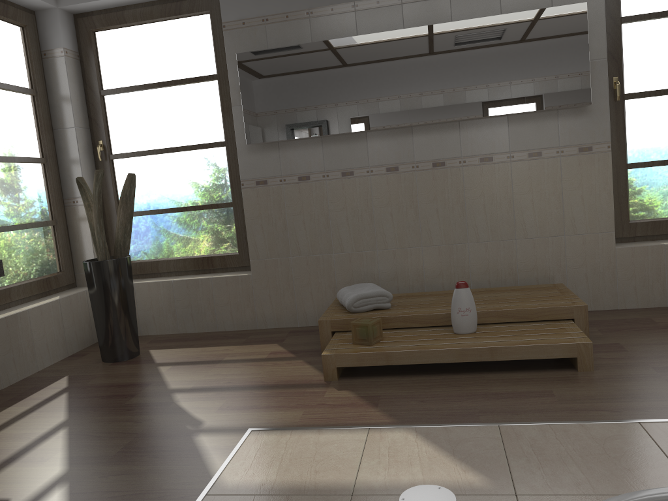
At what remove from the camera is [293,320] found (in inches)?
162

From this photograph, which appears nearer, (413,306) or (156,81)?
(413,306)

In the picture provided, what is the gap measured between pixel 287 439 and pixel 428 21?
2.73 m

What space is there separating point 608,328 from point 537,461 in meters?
1.69

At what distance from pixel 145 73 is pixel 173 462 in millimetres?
3054

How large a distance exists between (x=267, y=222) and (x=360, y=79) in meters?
1.15

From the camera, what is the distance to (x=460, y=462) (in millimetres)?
1961

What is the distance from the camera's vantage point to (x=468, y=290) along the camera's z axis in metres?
2.99

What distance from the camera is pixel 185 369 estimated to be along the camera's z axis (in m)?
3.35

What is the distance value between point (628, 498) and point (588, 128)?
2.57 meters

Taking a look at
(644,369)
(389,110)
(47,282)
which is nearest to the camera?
(644,369)

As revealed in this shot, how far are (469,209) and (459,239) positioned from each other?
20 cm

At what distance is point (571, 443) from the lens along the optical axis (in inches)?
79.5

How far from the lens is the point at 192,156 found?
14.0 feet

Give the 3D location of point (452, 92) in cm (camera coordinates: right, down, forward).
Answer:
(75, -99, 364)

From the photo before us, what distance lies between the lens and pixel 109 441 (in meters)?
2.43

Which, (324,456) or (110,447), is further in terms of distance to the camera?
(110,447)

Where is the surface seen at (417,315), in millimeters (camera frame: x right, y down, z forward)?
(463, 358, 3193)

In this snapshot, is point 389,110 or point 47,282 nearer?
point 389,110

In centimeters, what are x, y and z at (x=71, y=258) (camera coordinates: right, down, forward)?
(-195, 6, 429)

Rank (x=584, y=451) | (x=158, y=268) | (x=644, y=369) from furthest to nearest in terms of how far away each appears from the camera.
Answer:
1. (x=158, y=268)
2. (x=644, y=369)
3. (x=584, y=451)

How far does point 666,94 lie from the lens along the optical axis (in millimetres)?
3668

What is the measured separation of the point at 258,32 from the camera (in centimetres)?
388
